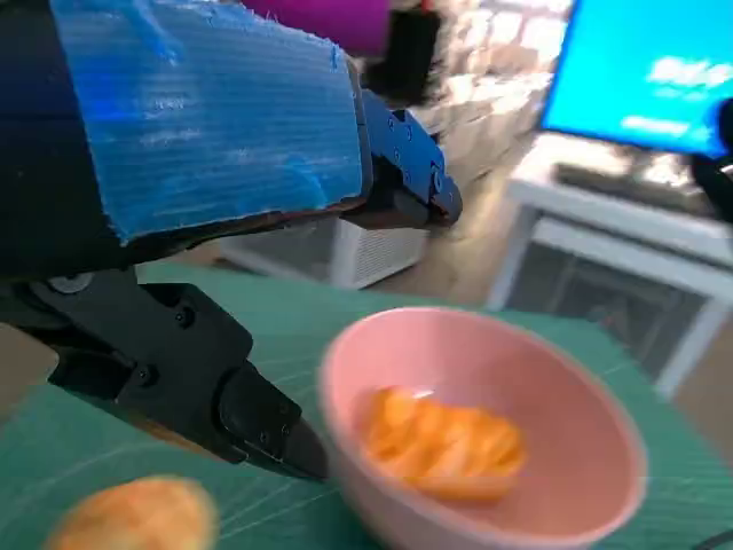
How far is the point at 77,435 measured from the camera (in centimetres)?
30.7

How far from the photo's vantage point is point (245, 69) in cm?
6.1

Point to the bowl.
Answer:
[573,504]

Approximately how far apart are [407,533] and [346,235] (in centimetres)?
140.8

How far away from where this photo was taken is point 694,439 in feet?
1.40

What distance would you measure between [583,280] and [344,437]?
1.34 meters

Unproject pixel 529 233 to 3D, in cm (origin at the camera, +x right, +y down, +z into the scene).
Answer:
(45.1, -12.3, 122.8)

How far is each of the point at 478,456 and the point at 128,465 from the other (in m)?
0.23

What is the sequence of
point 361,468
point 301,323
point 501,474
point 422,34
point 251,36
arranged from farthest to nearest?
point 422,34
point 301,323
point 501,474
point 361,468
point 251,36

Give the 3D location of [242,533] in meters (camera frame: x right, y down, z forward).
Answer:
(-0.074, 0.154, 0.269)

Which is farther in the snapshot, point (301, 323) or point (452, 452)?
point (301, 323)

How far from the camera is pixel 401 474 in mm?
277

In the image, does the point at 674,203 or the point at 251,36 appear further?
the point at 674,203

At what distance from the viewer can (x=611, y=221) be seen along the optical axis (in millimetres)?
1053

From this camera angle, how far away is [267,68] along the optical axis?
0.211 feet

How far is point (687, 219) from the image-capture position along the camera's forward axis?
1046 mm

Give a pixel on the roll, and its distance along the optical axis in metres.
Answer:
[132,519], 0.221 metres

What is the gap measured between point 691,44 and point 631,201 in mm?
373

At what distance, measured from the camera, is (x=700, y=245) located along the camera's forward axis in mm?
1001
